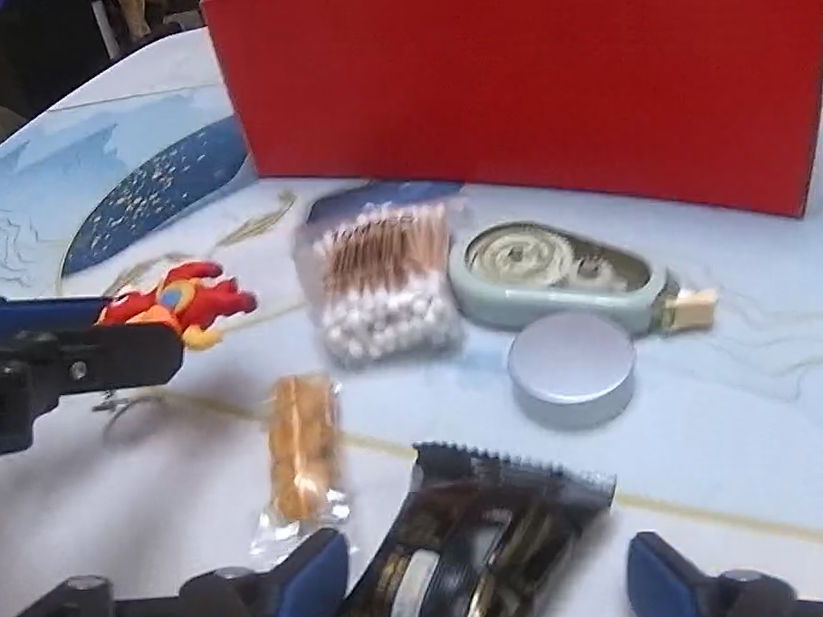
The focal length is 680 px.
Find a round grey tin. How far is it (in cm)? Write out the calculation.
Location: (573, 370)
Endpoints: (508, 371), (634, 371)
Size in the image = 634 − 508 = 126 px
True size ≈ 3.8 cm
Depth = focal length × true size / size in the image = 680 × 3.8 / 126 = 20.5 cm
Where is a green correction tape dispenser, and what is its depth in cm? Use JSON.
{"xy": [559, 280], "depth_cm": 23.4}
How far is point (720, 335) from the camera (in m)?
0.23
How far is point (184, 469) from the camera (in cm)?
21.3
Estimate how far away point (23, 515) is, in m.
0.20
